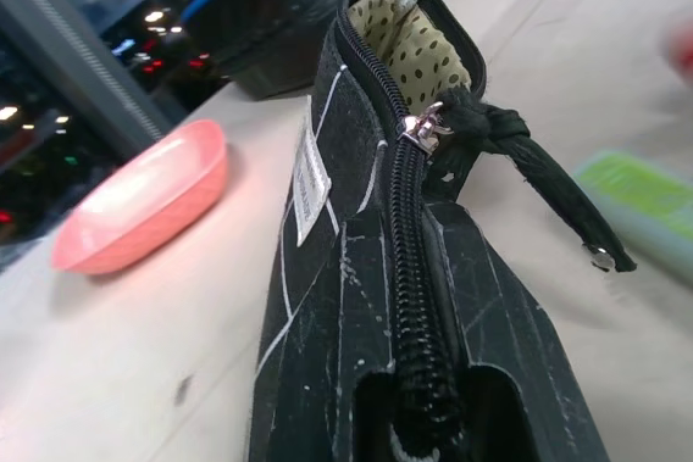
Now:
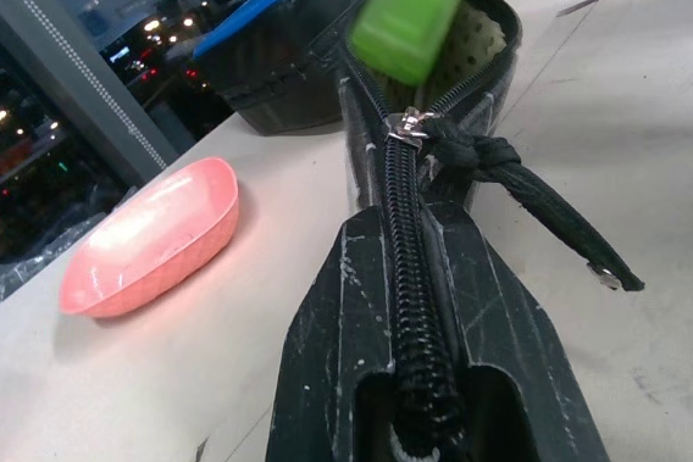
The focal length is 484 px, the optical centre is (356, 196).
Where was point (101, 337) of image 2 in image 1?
[96, 294]
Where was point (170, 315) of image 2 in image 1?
[160, 269]
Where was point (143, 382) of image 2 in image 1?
[131, 329]
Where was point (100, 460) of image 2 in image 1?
[88, 400]
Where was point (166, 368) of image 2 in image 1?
[154, 315]
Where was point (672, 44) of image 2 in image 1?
out of view
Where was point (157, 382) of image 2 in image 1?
[145, 328]
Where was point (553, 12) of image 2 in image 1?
out of view
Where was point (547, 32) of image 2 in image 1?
out of view
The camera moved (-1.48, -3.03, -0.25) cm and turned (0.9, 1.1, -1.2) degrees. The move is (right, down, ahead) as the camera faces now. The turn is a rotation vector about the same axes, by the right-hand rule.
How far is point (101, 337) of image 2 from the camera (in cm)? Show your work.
In image 1: (96, 294)
Lens distortion: small
Without the rotation = (96, 294) rotated by (-0.9, -1.1, 1.2) degrees = (81, 297)
Shift in y = 297 - 337 = -40 px
Pixels from centre = 297 - 196 = 101 px
Depth = (focal length × move down - pixels from centre × move ahead) / shift = (484 × (-3.03) - 101 × (-0.25)) / (-40) = (-1466.52 - (-25.25)) / (-40) = -1441.27 / (-40) = 36.0 cm
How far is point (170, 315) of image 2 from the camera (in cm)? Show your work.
In image 1: (160, 269)
Lens distortion: small
Without the rotation = (160, 269) rotated by (-0.9, -1.1, 1.2) degrees = (147, 273)
Shift in y = 273 - 315 = -42 px
Pixels from centre = 273 - 196 = 77 px
Depth = (focal length × move down - pixels from centre × move ahead) / shift = (484 × (-3.03) - 77 × (-0.25)) / (-42) = (-1466.52 - (-19.25)) / (-42) = -1447.27 / (-42) = 34.5 cm
